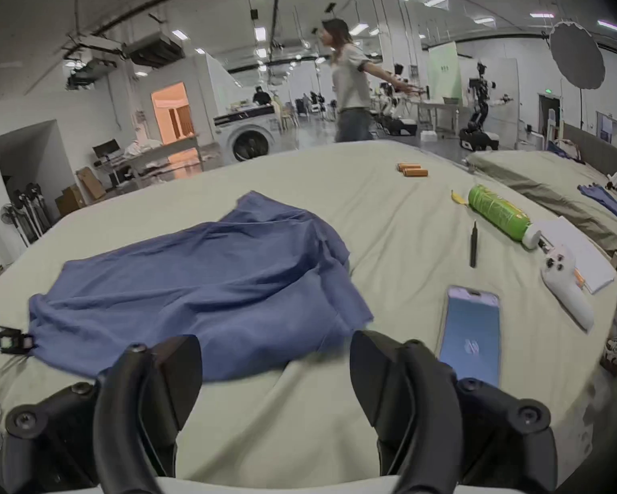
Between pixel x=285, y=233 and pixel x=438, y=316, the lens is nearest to pixel x=438, y=316.
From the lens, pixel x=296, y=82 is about 658.7 centimeters away.
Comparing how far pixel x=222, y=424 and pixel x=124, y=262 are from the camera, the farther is pixel x=124, y=262.
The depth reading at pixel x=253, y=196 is 49.9 centimeters.
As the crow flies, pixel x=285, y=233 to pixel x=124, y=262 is 35.2 centimeters.
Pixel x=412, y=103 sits 429.1 centimeters from the camera.
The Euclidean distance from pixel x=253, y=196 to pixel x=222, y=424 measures 44.3 centimeters.
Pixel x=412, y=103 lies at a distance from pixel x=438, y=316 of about 575.0 centimeters.
